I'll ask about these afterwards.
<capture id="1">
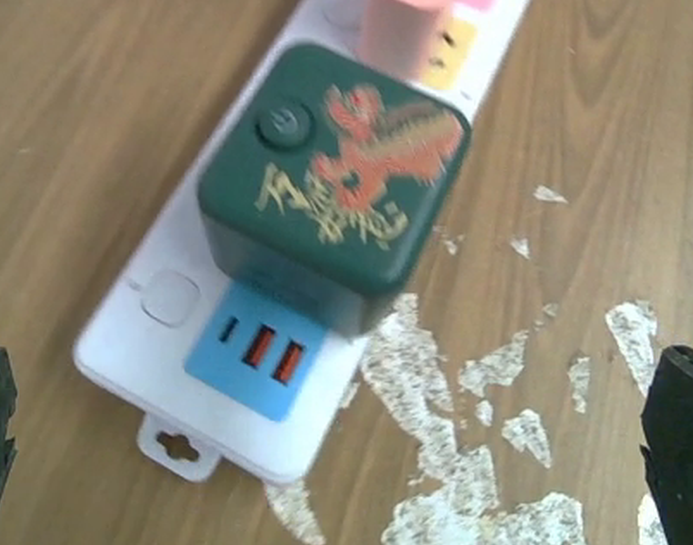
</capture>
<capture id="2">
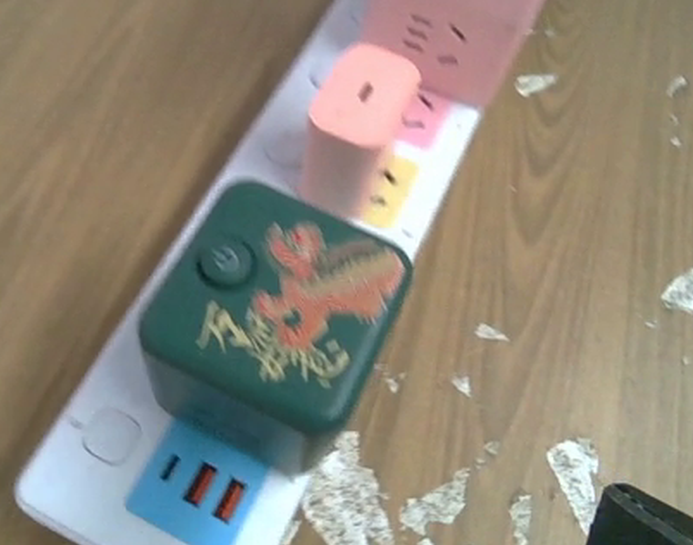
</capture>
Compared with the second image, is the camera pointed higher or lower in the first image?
lower
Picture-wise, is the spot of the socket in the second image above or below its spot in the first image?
below
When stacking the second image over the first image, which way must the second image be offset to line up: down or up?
up
